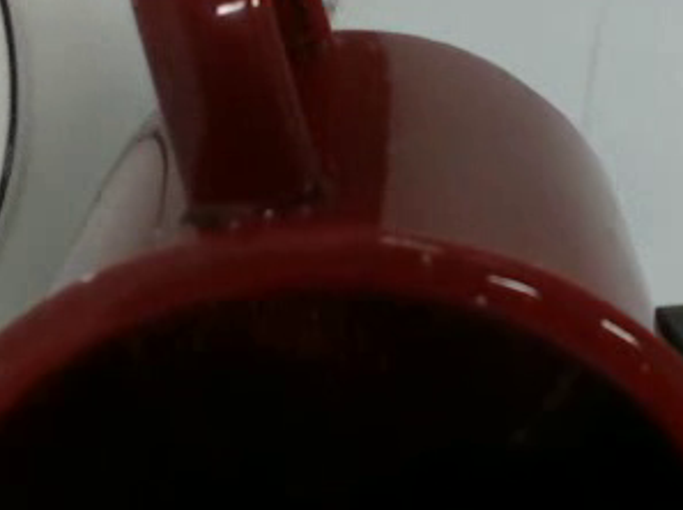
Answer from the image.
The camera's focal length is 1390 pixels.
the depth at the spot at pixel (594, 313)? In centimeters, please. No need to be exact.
13
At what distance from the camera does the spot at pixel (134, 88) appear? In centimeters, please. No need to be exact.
35
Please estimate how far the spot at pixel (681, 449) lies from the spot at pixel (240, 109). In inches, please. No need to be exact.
2
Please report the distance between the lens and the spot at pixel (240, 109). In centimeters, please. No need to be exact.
13
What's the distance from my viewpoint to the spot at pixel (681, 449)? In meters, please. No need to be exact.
0.13
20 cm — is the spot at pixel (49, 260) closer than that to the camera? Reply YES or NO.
NO.
